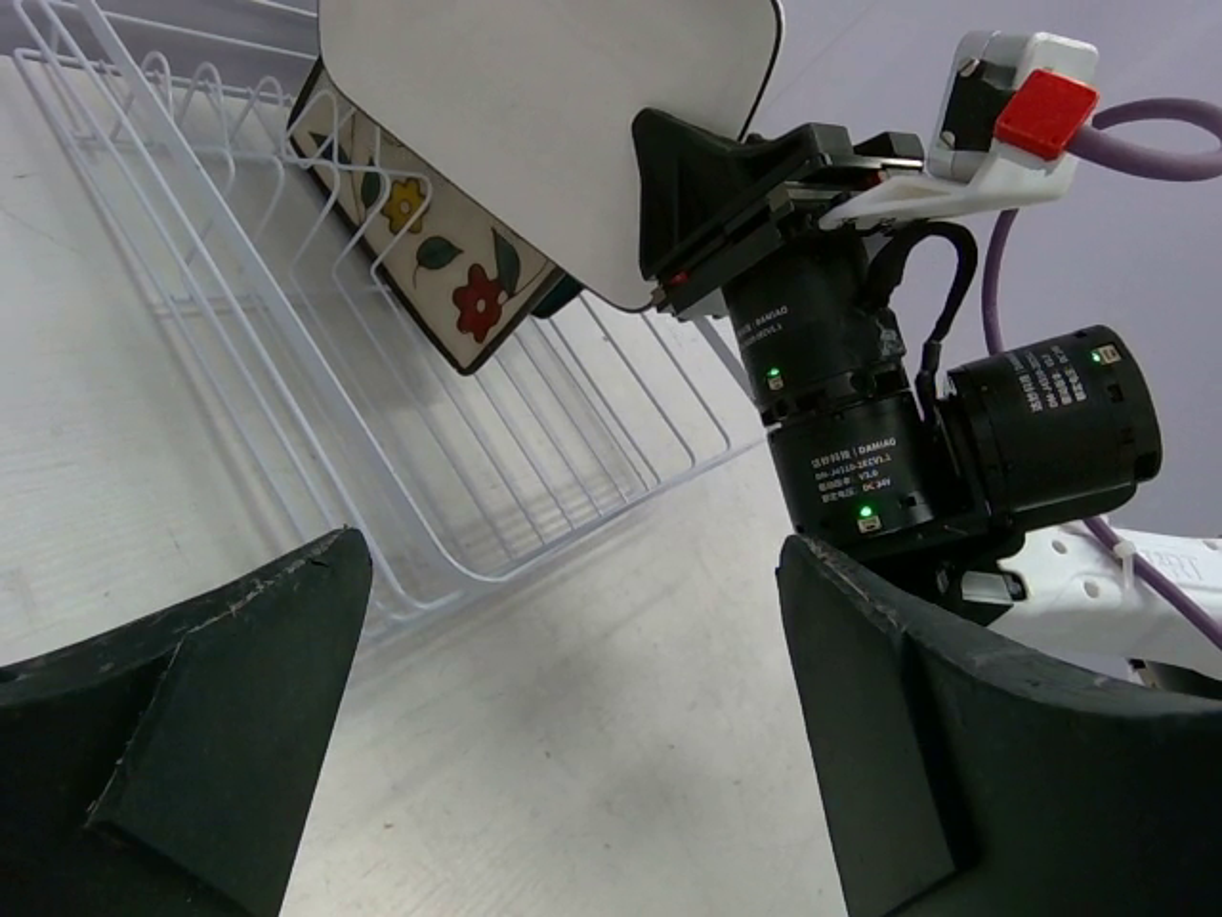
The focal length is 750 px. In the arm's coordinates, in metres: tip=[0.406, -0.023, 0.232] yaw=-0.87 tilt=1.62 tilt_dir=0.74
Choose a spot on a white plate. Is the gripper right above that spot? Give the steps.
White plate: pixel (516, 96)
Where the gripper would land: (209, 823)
Gap right in the image ~ -0.016 m (measured in the arm's xy plane; from this camera angle, the point appears right of the landing spot)
Gap up in the image ~ 0.276 m
Image right, in the arm's axes = (cos(yaw), sin(yaw)) = (cos(-0.87), sin(-0.87)) = (0.645, -0.764)
Image up, in the arm's axes = (-sin(yaw), cos(yaw)) = (0.764, 0.645)
Move = gap right * image right + gap up * image up = -0.016 * (0.645, -0.764) + 0.276 * (0.764, 0.645) = (0.201, 0.190) m
New position = tip + move = (0.406, -0.023) + (0.201, 0.190) = (0.607, 0.167) m
Distance to move = sqrt(0.201**2 + 0.190**2) = 0.277 m
Lined up (within 0.02 m)? 0.277 >= 0.02, so no
